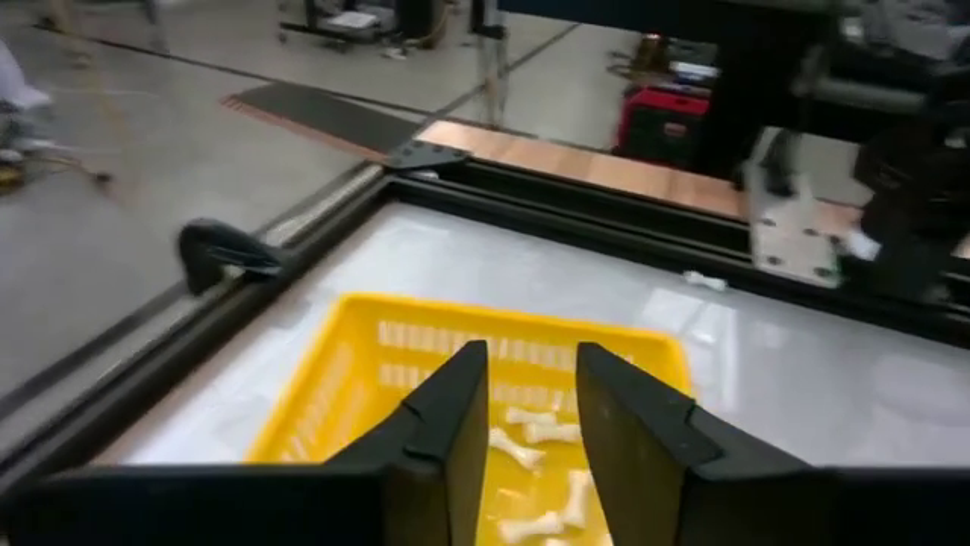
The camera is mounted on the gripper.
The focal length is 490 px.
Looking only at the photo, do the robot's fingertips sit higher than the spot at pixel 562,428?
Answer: yes
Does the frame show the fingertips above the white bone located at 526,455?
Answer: yes
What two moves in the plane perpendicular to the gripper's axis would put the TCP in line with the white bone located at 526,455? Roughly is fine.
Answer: 1 centimeter right; 10 centimeters down
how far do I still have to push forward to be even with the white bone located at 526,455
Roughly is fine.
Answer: 8 centimeters
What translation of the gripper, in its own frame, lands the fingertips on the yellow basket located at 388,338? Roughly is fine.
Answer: 6 centimeters left; 5 centimeters down; 11 centimeters forward
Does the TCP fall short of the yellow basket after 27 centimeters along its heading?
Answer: no
